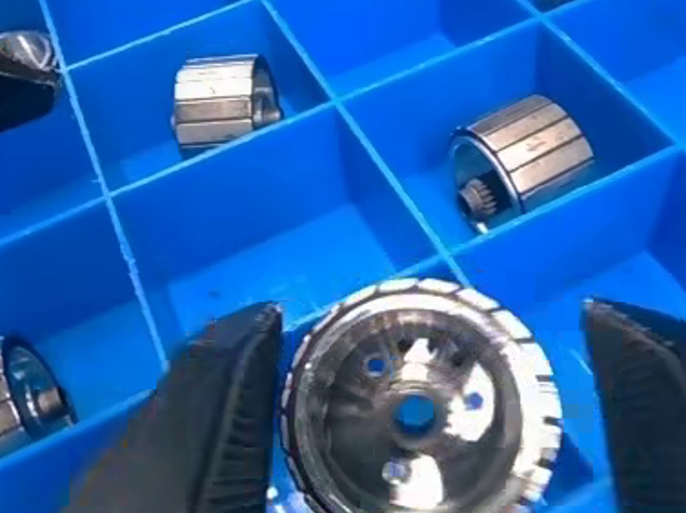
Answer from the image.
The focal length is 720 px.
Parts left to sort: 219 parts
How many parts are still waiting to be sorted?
There are 219 parts left to sort.
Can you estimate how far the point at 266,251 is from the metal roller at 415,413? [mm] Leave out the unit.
93
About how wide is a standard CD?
A standard CD is about 12 centimetres across.
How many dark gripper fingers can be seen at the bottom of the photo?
Two
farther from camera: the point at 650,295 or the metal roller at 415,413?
point at 650,295
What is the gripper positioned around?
A round, hollow metal part
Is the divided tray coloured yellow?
No, it's blue
